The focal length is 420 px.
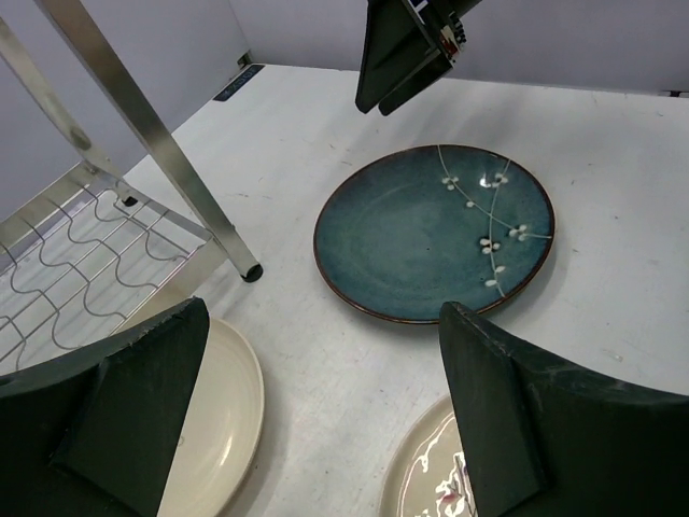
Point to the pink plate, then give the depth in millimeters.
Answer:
(431, 474), 276 millimeters

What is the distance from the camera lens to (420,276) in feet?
1.218

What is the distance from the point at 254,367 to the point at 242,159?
0.323 m

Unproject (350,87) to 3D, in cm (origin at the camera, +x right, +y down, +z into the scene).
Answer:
(2.0, -25.4, 61.1)

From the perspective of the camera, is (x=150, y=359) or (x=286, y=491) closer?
(x=150, y=359)

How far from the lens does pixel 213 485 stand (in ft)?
1.022

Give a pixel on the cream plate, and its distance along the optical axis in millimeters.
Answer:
(221, 400), 357 millimeters

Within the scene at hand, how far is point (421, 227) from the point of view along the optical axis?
0.406 meters

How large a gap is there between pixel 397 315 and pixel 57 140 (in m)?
0.543

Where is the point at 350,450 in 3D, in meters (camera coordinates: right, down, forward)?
(0.010, 0.137, 0.307)

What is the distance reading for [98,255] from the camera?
1.722 ft

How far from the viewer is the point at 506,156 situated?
44.4 cm

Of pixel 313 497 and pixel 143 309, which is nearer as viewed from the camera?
pixel 313 497

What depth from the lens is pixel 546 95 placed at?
1.598ft

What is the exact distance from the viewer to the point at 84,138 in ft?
1.675

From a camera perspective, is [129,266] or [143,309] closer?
[143,309]

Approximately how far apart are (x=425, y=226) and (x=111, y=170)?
0.406 m

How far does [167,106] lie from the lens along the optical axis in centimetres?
69.3

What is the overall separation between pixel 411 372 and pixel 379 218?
16.2 centimetres
